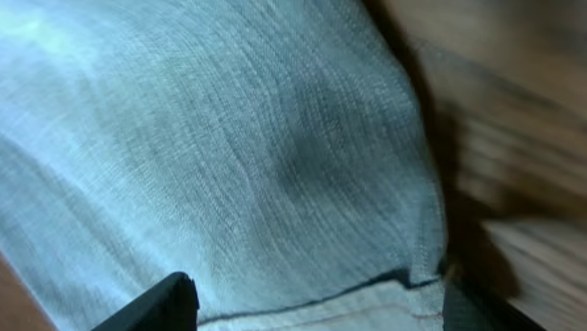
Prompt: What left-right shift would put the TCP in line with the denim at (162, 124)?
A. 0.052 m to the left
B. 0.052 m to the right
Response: A

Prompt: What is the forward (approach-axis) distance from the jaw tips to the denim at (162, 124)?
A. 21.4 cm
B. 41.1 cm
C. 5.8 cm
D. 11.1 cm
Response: C

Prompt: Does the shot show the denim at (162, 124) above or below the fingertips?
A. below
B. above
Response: B

